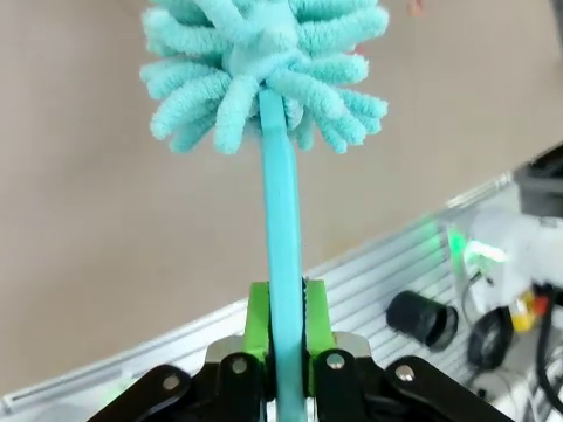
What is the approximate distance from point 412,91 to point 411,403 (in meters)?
0.475

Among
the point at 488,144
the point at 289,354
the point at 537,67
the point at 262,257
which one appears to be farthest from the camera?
the point at 537,67

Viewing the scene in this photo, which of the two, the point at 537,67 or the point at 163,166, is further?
the point at 537,67

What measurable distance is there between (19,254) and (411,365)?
360 millimetres

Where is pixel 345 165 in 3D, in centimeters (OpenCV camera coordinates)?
(7.3, -5.1, 47.3)

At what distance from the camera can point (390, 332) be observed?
2.416 ft

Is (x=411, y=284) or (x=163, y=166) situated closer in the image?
(x=163, y=166)

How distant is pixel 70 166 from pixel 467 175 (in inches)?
19.88

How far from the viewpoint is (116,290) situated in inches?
15.00

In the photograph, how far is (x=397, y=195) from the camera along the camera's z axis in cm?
51.2

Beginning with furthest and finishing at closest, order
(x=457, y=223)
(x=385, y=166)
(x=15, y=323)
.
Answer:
1. (x=457, y=223)
2. (x=385, y=166)
3. (x=15, y=323)

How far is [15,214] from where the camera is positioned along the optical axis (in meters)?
0.331

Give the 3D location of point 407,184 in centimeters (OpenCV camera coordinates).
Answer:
(15.9, -3.3, 51.7)

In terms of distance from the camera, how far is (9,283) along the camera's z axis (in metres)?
0.335

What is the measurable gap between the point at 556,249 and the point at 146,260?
2.134 ft

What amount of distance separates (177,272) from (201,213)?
64 mm

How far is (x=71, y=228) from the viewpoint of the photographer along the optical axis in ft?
1.168

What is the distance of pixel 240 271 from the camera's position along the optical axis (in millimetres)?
434

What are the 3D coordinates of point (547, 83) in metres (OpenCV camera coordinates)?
(0.489, -0.229, 0.648)

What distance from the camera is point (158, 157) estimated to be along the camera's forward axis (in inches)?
15.07

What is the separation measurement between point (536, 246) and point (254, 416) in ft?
2.423

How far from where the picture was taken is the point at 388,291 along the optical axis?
2.356 ft

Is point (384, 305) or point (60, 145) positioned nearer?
point (60, 145)
